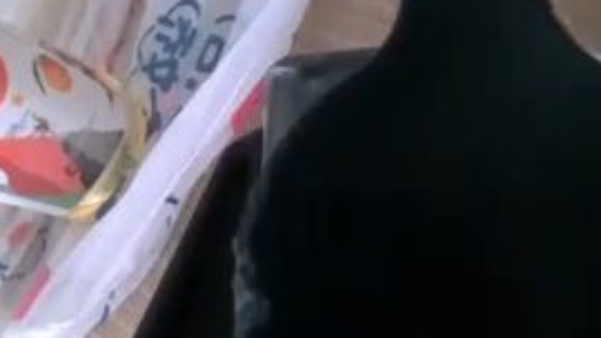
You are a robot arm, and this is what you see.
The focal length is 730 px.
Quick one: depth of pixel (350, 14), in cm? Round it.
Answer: The camera is 28 centimeters from pixel (350, 14).
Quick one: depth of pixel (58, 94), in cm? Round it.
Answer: The camera is 27 centimeters from pixel (58, 94).
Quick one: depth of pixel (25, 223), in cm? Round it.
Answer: The camera is 32 centimeters from pixel (25, 223).
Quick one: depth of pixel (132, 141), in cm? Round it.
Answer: The camera is 31 centimeters from pixel (132, 141).
